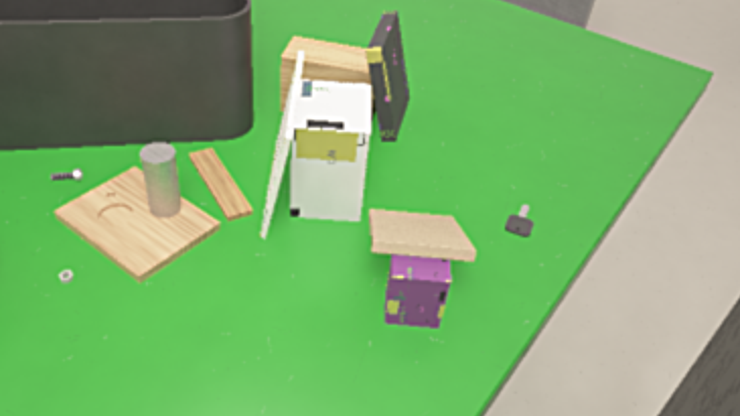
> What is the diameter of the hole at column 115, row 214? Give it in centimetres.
3 centimeters
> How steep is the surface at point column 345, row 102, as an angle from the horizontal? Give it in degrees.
0°
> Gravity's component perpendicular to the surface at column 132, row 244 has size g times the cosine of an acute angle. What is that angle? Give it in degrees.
0°
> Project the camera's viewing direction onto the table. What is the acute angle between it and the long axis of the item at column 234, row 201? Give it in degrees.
35°
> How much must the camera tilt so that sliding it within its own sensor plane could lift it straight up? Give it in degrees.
40°
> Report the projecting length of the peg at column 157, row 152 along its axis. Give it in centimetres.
6 centimeters
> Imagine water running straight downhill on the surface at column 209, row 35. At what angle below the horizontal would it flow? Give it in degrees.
90°
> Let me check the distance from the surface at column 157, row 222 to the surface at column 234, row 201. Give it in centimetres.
8 centimeters
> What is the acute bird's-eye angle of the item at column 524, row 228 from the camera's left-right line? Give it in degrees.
68°
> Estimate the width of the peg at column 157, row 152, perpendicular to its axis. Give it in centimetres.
3 centimeters
